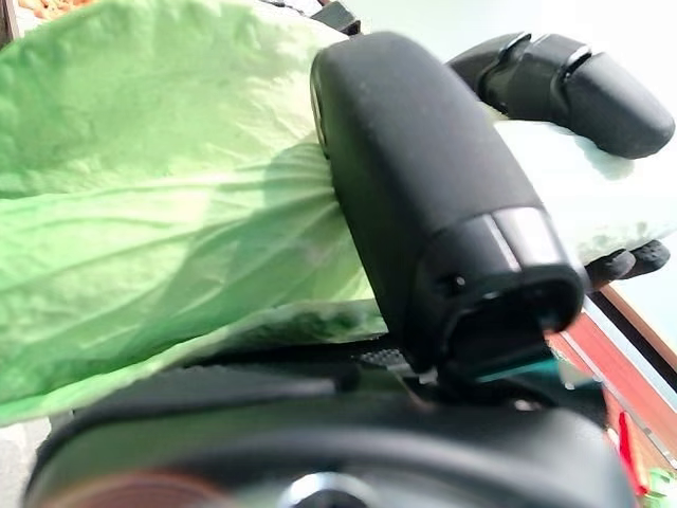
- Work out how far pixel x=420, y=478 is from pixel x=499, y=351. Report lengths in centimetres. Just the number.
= 2.4
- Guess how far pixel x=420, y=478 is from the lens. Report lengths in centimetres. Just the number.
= 4.1
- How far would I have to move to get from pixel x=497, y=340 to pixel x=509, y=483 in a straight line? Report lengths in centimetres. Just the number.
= 2.1
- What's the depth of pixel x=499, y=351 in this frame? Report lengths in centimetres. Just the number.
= 5.4
